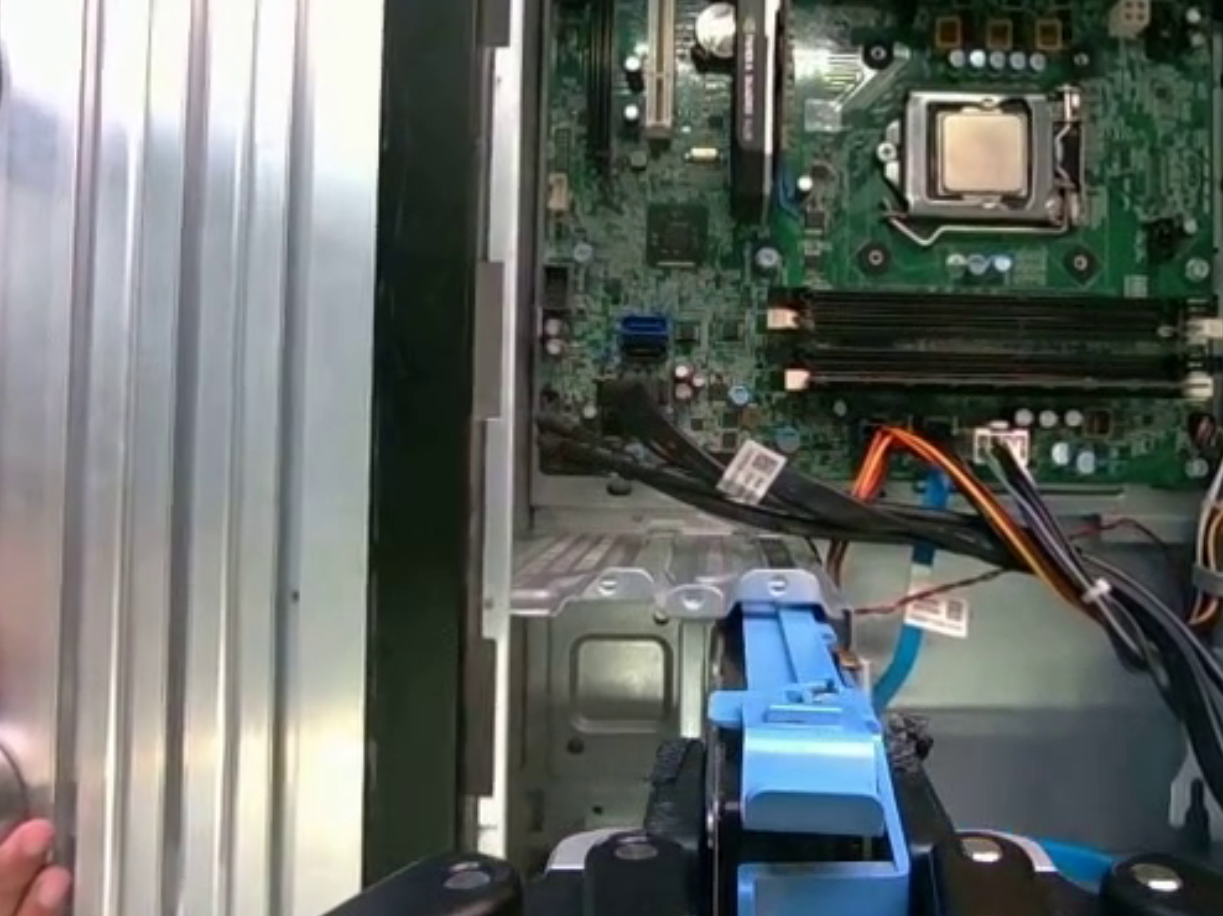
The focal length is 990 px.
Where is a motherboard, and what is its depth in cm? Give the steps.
Position in the image: (880, 70)
Endpoints: (547, 133), (1215, 152)
Size in pixels = √((1215 − 547)² + (152 − 133)²) = 668 px
Physical size ≈ 24.3 cm
Depth = focal length × physical size ÷ size in pixels = 990 × 24.3 ÷ 668 = 36.0 cm
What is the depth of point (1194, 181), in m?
0.36
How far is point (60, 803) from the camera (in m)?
0.36
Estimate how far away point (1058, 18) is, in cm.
35.6
